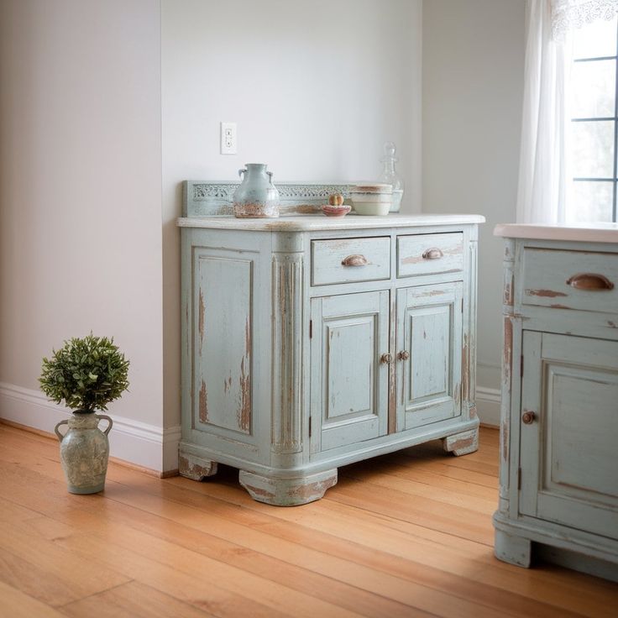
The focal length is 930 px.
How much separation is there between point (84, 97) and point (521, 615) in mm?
2384

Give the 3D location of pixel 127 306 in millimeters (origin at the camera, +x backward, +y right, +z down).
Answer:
(-3332, -653, -11)

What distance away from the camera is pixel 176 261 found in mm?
3203

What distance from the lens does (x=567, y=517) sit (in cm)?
232

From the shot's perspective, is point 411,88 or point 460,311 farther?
point 411,88

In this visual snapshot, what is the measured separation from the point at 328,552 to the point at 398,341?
3.13 feet

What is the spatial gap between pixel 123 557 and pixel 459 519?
1003 millimetres

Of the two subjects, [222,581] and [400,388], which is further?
[400,388]

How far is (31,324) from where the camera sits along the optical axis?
12.6 ft

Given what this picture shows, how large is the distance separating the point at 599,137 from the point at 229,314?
1693mm

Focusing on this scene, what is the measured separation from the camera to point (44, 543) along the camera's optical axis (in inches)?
101

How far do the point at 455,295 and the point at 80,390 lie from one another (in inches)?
55.3

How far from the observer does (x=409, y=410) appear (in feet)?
10.9

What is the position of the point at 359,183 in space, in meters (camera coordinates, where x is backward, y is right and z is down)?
(-3.77, 0.21, -0.51)

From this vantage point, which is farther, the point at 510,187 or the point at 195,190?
the point at 510,187

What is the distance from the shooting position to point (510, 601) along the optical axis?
2199 millimetres

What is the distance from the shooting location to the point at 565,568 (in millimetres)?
2404

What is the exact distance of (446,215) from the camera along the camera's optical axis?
3414mm

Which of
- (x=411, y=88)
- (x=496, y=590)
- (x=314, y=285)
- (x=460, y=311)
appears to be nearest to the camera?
(x=496, y=590)

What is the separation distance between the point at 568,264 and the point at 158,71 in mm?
1563

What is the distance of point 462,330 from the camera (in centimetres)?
350

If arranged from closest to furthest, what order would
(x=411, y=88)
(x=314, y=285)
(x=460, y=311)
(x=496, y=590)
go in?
1. (x=496, y=590)
2. (x=314, y=285)
3. (x=460, y=311)
4. (x=411, y=88)

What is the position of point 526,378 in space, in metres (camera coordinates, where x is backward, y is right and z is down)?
(-2.38, 0.56, 0.18)
